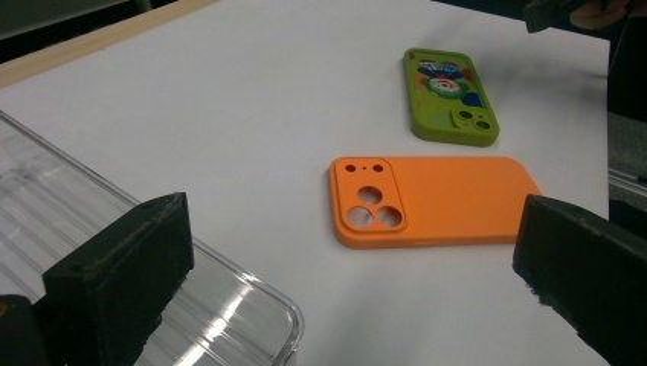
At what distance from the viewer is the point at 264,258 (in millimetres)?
203

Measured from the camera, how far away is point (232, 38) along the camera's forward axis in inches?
15.71

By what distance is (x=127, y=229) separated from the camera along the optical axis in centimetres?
6.8

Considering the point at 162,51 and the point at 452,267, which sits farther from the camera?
the point at 162,51

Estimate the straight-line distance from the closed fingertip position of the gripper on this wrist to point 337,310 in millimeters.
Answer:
95

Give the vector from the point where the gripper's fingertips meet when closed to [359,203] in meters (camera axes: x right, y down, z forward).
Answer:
(0.014, 0.006, 0.105)

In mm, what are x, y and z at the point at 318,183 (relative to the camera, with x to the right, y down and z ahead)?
(-4, 0, 248)

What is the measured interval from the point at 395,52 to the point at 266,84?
0.168 m

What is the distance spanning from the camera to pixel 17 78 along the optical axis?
350mm

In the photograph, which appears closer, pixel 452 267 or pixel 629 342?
pixel 629 342

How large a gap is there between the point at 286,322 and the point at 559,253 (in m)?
0.140

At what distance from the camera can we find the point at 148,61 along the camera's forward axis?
1.155ft

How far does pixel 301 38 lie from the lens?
1.336ft

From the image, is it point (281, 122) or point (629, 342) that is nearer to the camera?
point (629, 342)

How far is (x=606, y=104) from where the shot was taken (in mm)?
350

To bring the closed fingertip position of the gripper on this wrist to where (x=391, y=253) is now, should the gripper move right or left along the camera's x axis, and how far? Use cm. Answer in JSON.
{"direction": "right", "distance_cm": 3.4}

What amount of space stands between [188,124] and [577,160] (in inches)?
13.35

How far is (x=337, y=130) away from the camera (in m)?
0.292

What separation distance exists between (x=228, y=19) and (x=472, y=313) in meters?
0.436

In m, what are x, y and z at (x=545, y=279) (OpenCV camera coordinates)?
(0.053, 0.023, 0.078)

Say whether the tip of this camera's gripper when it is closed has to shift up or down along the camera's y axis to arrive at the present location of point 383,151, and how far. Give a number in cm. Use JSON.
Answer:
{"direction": "up", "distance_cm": 3.4}

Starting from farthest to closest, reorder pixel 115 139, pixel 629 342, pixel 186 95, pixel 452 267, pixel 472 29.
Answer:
pixel 472 29
pixel 186 95
pixel 115 139
pixel 452 267
pixel 629 342

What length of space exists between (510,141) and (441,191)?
0.375 feet

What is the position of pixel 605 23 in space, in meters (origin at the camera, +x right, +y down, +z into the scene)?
(0.249, -0.142, 0.292)

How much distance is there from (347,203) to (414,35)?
31.3cm

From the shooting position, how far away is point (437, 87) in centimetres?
32.8

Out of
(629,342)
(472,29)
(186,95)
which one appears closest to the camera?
(629,342)
